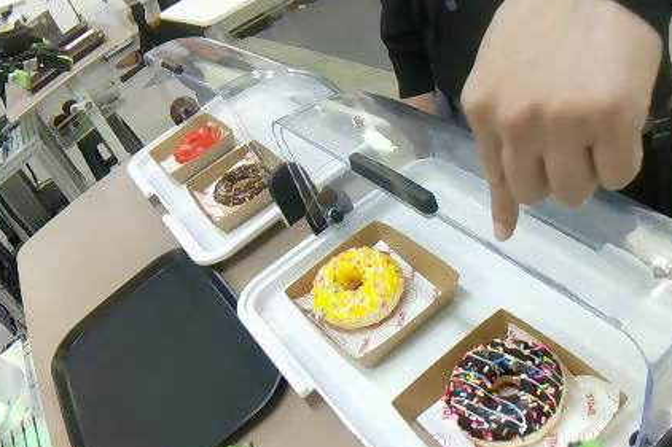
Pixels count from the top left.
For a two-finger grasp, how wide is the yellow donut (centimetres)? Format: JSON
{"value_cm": 8.6}
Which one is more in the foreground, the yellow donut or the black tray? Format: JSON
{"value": "yellow donut"}
